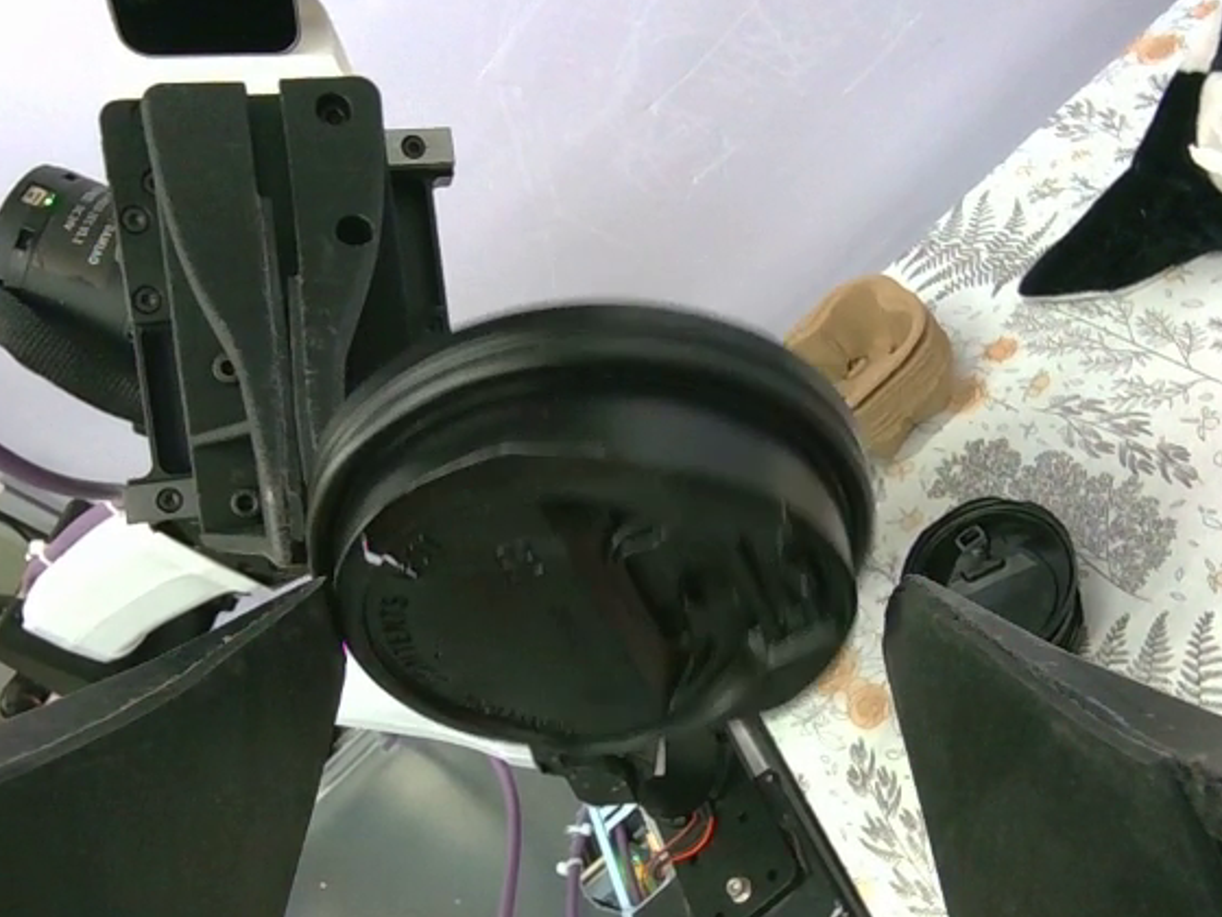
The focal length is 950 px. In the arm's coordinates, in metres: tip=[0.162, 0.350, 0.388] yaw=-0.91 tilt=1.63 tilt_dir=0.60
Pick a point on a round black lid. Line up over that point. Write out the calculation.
Round black lid: at (601, 527)
Where the gripper would land: (612, 598)
Error right in the image ≈ 0.015 m
Error up in the image ≈ -0.008 m, ignoring height (the point only appears above the landing spot because of the viewpoint)
Image right, in the arm's axes = (cos(yaw), sin(yaw)) = (cos(-0.91), sin(-0.91)) = (0.614, -0.790)
Image up, in the arm's axes = (-sin(yaw), cos(yaw)) = (0.790, 0.614)
Move = error right * image right + error up * image up = 0.015 * (0.614, -0.790) + (-0.008) * (0.790, 0.614) = (0.003, -0.017) m
New position = tip + move = (0.162, 0.350) + (0.003, -0.017) = (0.165, 0.333) m
Length of the move = sqrt(0.003^2 + (-0.017)^2) = 0.017 m
Lined up before moving (within 0.02 m)? 0.017 < 0.02, so yes
